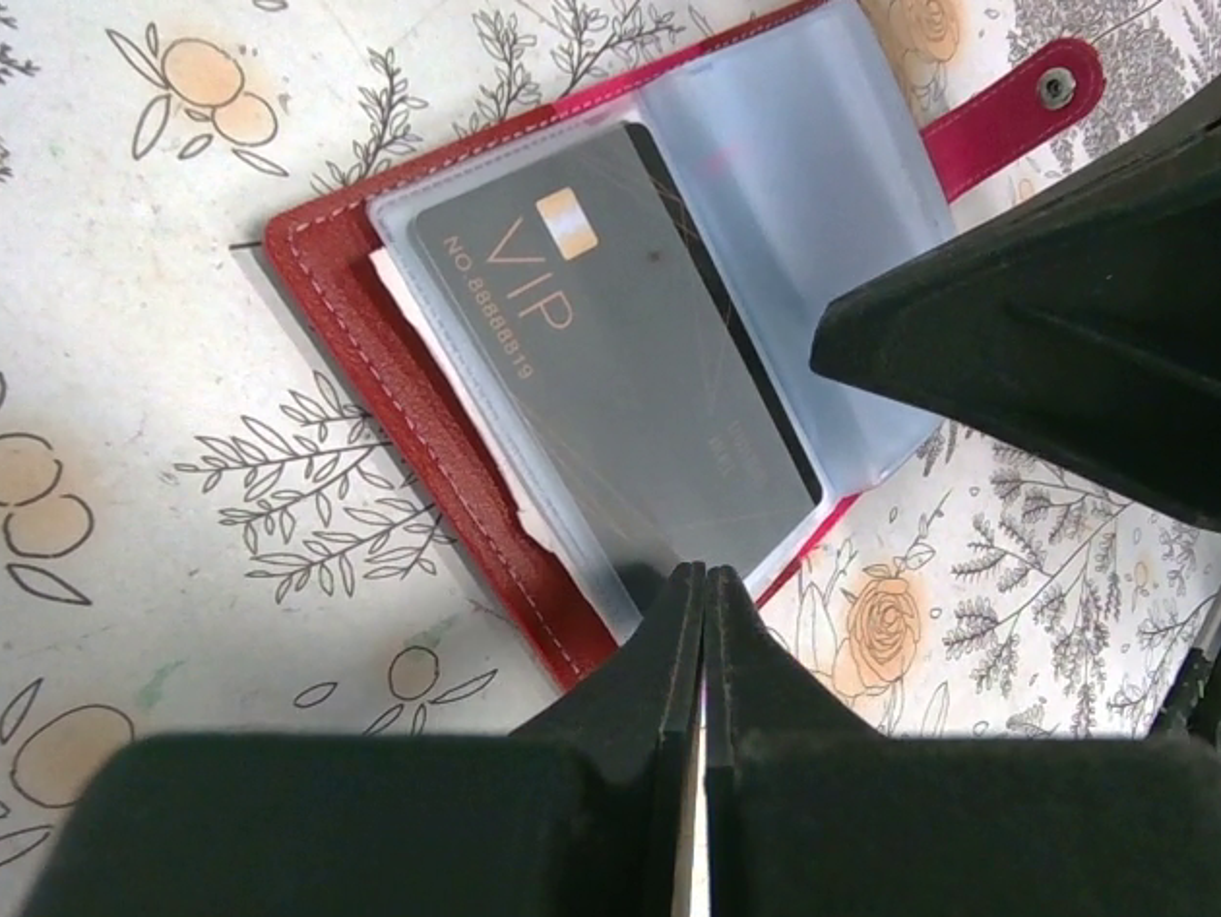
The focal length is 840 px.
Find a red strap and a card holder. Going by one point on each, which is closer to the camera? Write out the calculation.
Red strap: pixel (1002, 121), depth ≈ 22.1 cm
Card holder: pixel (814, 183), depth ≈ 18.0 cm
Compare the depths: 18.0 < 22.1
Closer to the camera: card holder
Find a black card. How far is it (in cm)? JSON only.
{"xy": [568, 256], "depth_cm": 14.4}
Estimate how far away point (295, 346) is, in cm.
12.4
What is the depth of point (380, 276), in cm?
12.5
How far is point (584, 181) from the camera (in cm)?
14.8
